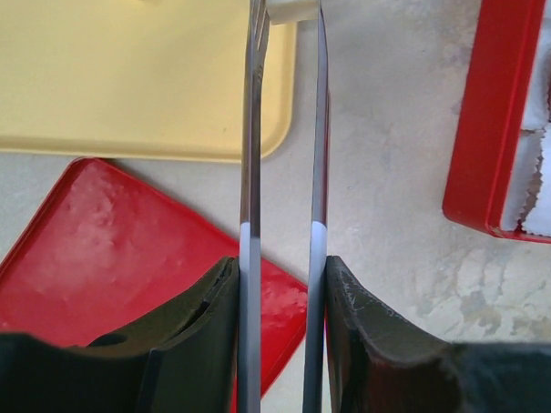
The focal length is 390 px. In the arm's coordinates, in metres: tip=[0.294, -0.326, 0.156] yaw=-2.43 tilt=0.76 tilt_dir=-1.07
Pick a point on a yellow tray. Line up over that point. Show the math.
Yellow tray: pixel (49, 85)
Where the gripper would land: (254, 214)
Offset right in the image ≈ -0.129 m
Offset up in the image ≈ 0.086 m
Image right, in the arm's axes = (cos(yaw), sin(yaw)) = (cos(-2.43), sin(-2.43)) = (-0.757, -0.653)
Image up, in the arm's axes = (-sin(yaw), cos(yaw)) = (0.653, -0.757)
Move = offset right × image right + offset up × image up = -0.129 × (-0.757, -0.653) + 0.086 × (0.653, -0.757) = (0.154, 0.019) m
Target = tip + move = (0.294, -0.326) + (0.154, 0.019) = (0.448, -0.307) m
Distance to move = √(0.154² + 0.019²) = 0.155 m
Lined up already (within 0.02 m)? 0.155 ≥ 0.02, so no
